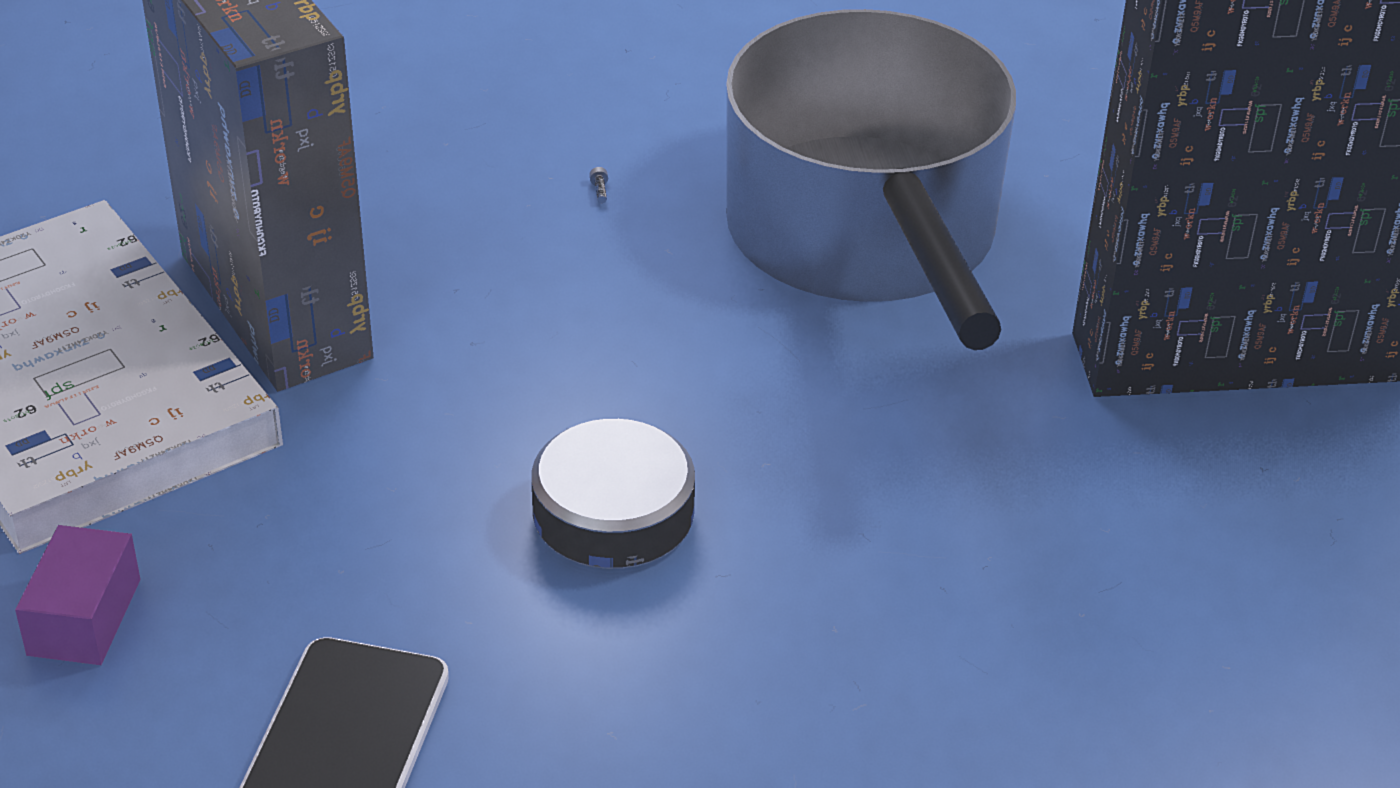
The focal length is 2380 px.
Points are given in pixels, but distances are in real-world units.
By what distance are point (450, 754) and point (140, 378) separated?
0.989 ft

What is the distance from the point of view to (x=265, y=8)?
1221 millimetres

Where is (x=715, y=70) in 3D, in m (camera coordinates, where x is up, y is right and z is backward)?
(0.214, 0.010, -1.573)

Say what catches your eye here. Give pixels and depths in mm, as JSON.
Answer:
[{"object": "book", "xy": [109, 380], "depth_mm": 1285}, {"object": "pot", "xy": [877, 121], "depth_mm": 1504}]

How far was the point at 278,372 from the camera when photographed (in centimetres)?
131.4

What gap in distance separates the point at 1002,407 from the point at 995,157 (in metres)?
0.150

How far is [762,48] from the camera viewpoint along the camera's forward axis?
1437 mm

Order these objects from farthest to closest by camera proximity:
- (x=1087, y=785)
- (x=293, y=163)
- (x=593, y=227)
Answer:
(x=593, y=227)
(x=293, y=163)
(x=1087, y=785)

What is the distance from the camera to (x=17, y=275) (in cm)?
135.1

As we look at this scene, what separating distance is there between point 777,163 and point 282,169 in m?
0.287

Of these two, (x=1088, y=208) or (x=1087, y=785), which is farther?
(x=1088, y=208)

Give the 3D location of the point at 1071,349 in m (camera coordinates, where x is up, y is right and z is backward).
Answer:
(0.026, 0.213, -1.365)

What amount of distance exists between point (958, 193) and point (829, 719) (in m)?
0.352

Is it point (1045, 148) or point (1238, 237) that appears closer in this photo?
point (1238, 237)

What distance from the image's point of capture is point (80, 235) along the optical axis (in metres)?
1.380

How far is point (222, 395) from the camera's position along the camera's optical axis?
1278mm

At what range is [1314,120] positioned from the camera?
1220 mm

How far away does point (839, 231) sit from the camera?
1.361 m
